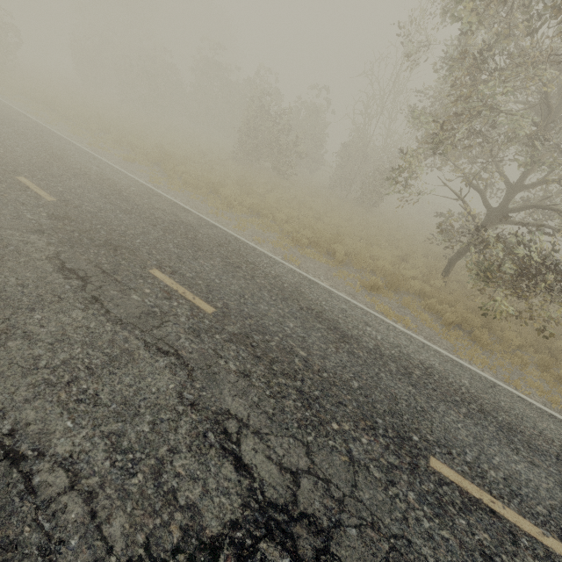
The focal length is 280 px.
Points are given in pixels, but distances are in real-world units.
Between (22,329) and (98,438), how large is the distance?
1.96 meters

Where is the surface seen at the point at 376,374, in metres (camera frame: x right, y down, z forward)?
(1.77, 1.74, 5.22)

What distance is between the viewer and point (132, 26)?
2892 cm

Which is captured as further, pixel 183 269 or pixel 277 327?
pixel 183 269

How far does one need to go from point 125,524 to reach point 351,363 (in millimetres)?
3905

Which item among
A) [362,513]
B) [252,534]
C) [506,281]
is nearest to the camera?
[252,534]

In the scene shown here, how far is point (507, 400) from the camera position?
601 centimetres

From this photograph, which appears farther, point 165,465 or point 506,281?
point 506,281

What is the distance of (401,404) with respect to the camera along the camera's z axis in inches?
188

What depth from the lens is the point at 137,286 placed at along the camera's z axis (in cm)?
510

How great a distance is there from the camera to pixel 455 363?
21.9 feet

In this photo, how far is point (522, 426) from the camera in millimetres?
5410

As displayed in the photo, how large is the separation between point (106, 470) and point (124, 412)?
1.98 ft

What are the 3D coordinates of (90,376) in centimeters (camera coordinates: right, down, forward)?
(-236, 118, 347)

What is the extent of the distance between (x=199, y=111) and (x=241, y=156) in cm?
1242

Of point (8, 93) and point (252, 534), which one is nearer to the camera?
point (252, 534)

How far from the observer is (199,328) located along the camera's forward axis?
15.5 ft

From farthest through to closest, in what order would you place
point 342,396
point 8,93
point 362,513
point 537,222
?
point 8,93
point 537,222
point 342,396
point 362,513

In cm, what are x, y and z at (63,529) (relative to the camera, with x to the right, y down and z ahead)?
(-182, 208, 235)

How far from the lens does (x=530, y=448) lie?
4930mm

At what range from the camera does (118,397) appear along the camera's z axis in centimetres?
337
